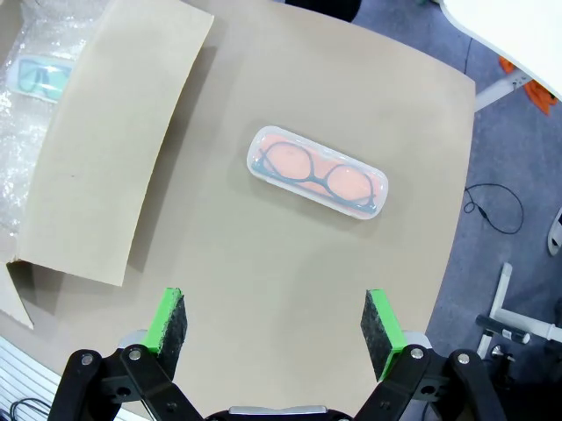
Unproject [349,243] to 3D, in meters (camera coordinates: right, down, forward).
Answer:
(0.081, 0.032, 0.368)

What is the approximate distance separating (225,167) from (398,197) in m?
0.213

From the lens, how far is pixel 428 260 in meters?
0.373

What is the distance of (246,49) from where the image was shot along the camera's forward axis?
37.3 cm

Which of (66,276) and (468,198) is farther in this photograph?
(468,198)

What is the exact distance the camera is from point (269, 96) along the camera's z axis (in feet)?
1.219

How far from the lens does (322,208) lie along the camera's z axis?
0.369 m

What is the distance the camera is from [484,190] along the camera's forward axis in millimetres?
1288

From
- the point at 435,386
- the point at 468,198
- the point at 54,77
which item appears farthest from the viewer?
the point at 468,198

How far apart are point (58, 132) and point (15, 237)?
0.190 m

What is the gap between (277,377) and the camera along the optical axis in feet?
1.172

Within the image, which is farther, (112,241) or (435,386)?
(112,241)

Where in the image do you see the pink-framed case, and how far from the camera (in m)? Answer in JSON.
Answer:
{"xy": [318, 183], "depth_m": 0.355}

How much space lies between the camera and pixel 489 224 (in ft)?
4.205

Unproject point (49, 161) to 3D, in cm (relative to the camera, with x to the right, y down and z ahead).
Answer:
(-24.0, -5.6, 26.4)

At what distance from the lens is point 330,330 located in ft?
1.190

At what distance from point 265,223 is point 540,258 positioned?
67.13 inches

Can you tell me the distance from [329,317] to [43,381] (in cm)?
43.3
